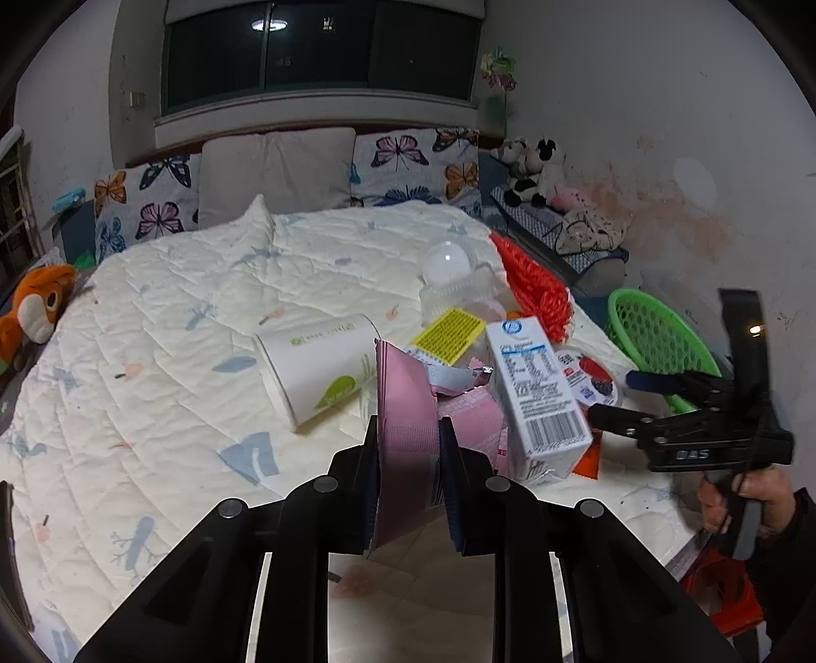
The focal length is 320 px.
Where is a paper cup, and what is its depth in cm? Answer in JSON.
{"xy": [315, 362], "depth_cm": 19.5}
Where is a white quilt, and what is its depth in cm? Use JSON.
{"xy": [178, 315], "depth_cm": 29.4}
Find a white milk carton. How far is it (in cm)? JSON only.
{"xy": [536, 398], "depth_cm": 17.0}
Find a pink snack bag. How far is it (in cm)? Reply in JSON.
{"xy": [408, 407], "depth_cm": 11.2}
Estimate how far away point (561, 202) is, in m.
1.085
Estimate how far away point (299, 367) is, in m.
0.189
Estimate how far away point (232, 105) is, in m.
1.188
